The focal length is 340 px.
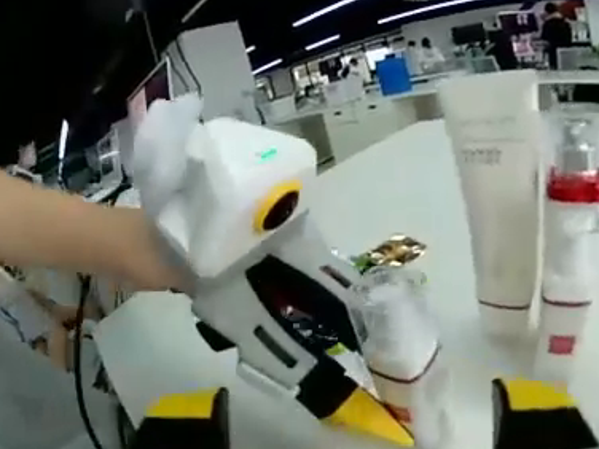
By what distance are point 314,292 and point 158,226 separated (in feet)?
0.299

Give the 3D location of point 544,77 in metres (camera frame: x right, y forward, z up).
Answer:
(1.806, 1.876, 1.185)

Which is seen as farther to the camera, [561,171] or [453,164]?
[453,164]

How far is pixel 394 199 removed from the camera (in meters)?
0.521

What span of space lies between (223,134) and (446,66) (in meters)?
5.102

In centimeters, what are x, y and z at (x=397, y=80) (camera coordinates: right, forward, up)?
(81.5, 266.1, 128.3)

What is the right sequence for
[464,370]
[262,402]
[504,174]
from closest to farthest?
1. [504,174]
2. [464,370]
3. [262,402]

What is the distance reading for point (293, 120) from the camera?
3.755 metres

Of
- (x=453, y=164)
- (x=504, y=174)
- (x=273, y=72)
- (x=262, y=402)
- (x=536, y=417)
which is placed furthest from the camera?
(x=273, y=72)

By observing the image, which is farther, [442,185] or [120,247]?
[442,185]

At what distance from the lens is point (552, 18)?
2.430 meters

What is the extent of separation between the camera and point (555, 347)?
0.423 feet

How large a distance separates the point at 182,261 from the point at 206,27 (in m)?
5.082

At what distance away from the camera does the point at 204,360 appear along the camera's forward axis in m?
0.313

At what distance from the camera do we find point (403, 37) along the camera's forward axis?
4700mm

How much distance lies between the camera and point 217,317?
0.152 m

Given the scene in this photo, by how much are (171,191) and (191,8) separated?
4706mm

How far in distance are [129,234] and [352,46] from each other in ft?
18.947

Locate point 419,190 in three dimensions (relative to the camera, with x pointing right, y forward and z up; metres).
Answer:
(0.196, 0.523, 0.058)

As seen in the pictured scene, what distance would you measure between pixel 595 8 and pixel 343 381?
6.153m

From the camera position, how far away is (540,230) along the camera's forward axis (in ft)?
0.515

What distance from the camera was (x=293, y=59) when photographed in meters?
5.426

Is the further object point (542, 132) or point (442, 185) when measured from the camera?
point (442, 185)
